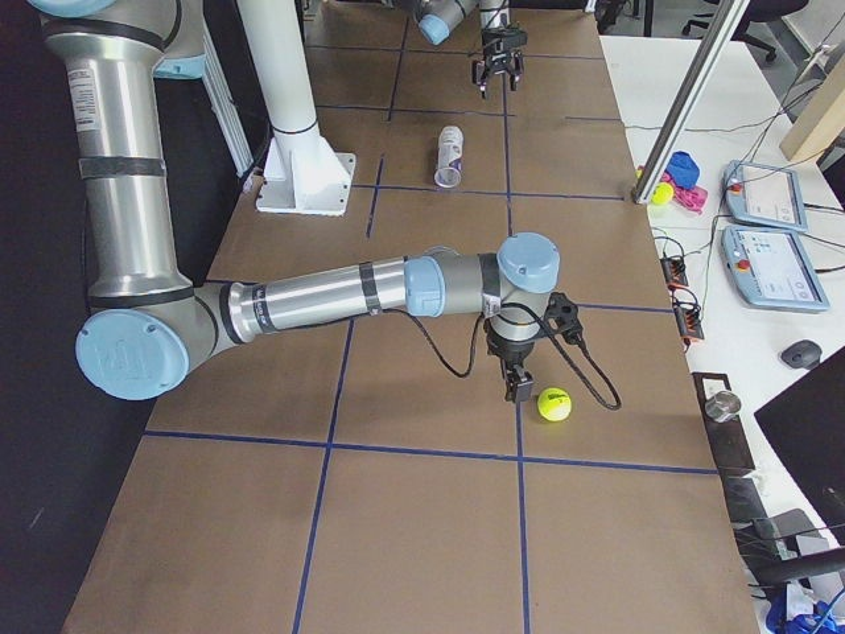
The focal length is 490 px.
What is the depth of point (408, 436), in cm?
103.3
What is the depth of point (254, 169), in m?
1.430
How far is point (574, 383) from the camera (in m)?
1.104
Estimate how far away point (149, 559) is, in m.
0.900
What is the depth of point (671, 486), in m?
0.973
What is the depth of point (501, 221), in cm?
139.8
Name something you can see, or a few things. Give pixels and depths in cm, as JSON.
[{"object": "pink cloth", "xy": [696, 197], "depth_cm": 157.9}, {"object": "blue cloth", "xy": [683, 169], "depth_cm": 164.8}, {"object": "silver metal cup", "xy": [724, 406], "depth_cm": 108.2}, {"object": "black computer mouse", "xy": [804, 354], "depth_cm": 122.6}, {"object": "aluminium frame post", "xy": [681, 118], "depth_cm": 120.0}, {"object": "black computer monitor", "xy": [804, 424], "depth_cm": 89.1}]
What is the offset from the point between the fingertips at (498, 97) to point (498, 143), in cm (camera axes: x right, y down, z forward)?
3.7, 5.0, 23.5
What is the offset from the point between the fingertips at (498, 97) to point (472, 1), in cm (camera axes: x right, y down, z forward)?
-8.5, -20.7, -9.8
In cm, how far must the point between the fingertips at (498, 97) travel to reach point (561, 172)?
31.5
